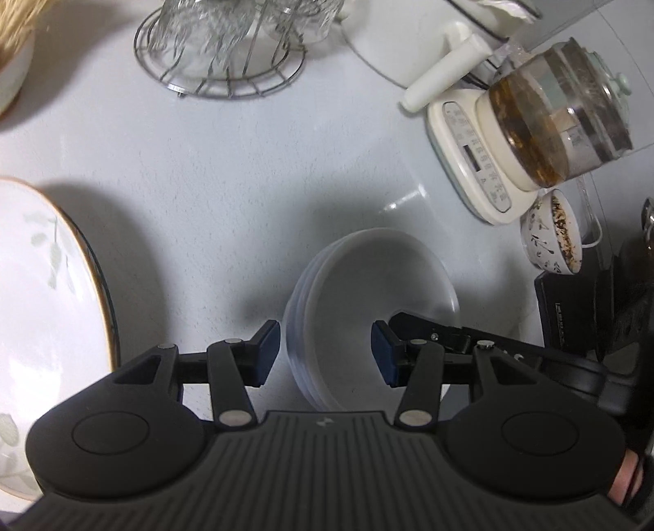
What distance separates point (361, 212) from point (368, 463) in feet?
0.716

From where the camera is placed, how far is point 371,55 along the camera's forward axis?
0.935ft

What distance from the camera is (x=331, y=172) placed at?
0.246 meters

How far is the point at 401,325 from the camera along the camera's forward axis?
0.189 metres

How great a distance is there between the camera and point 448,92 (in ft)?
0.987

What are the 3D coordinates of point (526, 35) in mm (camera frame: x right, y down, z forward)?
(541, -602, 525)

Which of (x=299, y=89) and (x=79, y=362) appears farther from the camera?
(x=299, y=89)

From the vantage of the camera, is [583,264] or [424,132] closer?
[424,132]

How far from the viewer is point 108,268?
0.159m

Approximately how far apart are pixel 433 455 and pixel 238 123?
0.241 meters

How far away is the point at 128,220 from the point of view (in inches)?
6.71

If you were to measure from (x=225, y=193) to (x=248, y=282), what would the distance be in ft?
0.210

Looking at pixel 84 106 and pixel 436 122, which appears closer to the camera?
pixel 84 106

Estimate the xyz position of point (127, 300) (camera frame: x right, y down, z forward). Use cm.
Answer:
(-12.5, 2.7, 16.1)

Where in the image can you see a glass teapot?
(523,135)

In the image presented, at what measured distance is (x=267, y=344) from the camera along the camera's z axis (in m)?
0.121

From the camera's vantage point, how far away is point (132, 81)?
182 mm
